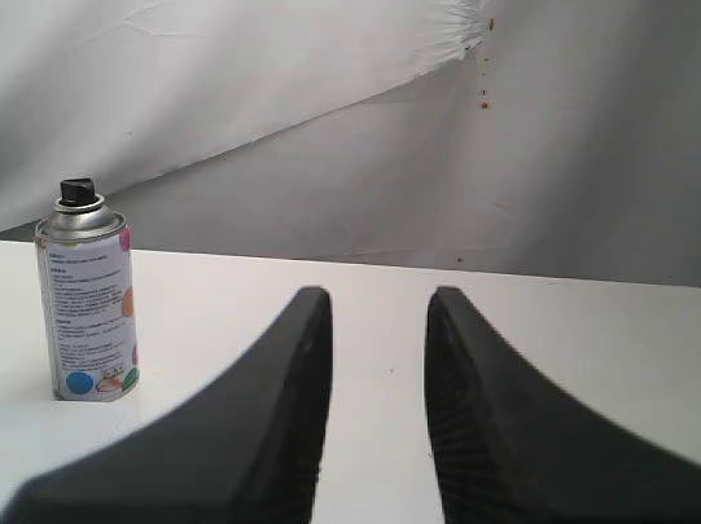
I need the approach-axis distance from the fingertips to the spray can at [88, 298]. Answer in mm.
Around 291 mm forward.
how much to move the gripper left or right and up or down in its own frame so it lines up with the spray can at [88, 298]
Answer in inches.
Go 7.6 in left and 6.0 in down.
